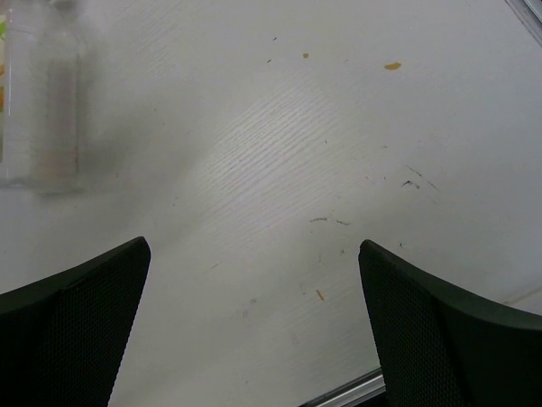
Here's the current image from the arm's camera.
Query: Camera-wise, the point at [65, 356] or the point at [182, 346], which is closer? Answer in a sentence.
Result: The point at [65, 356] is nearer the lens.
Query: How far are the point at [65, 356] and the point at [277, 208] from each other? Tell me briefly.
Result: Straight line: 0.260 m.
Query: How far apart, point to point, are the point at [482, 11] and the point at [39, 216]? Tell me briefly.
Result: Estimated: 0.499 m.
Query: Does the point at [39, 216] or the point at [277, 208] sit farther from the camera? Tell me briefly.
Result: Looks like the point at [39, 216].
